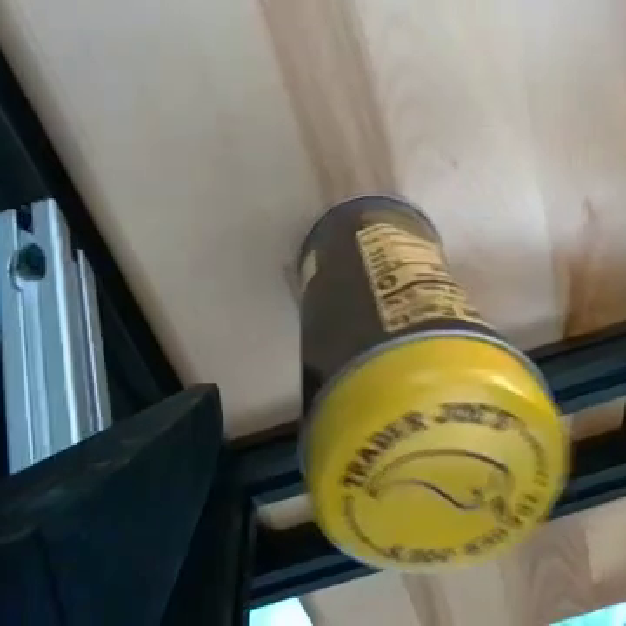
the yellow lid real width (millimetres) ... 47
nearest to cam (the yellow lid|the rail) ... yellow lid
